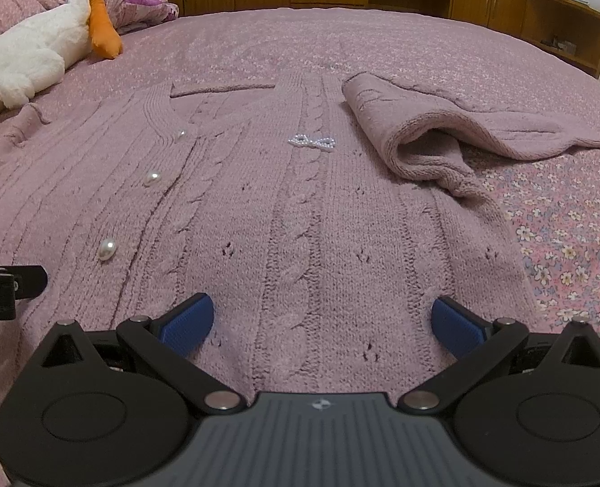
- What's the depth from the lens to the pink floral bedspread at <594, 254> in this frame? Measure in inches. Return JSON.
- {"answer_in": 5.9}
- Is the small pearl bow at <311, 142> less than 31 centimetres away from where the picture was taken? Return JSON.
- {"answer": true}
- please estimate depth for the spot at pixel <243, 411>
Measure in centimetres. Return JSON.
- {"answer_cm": 5.7}
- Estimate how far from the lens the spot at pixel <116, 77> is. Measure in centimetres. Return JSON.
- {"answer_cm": 46.9}
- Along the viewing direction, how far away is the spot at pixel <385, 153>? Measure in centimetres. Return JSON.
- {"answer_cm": 20.6}
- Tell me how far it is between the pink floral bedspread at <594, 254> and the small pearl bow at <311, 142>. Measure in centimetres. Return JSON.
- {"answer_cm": 21.1}
